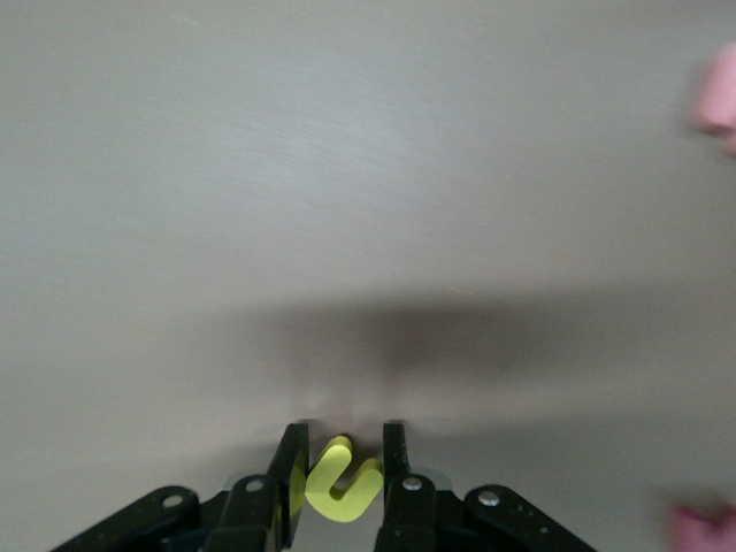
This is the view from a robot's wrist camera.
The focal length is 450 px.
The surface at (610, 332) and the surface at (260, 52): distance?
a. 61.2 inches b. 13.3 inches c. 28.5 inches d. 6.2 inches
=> d.
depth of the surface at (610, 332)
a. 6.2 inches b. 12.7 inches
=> a.
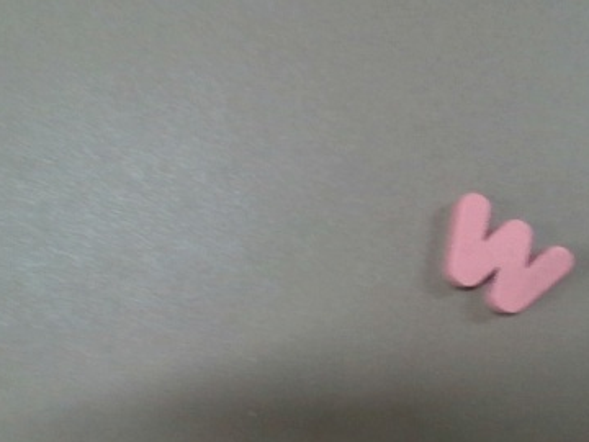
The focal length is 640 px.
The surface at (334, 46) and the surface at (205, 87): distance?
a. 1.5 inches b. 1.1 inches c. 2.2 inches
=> a.
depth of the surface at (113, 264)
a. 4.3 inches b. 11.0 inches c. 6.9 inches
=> c.
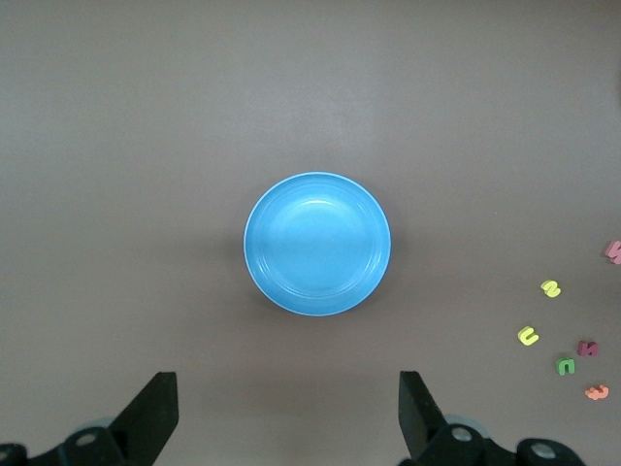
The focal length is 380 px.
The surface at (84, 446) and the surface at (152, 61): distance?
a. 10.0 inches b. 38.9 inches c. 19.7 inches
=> c.
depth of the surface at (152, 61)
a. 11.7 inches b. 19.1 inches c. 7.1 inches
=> b.
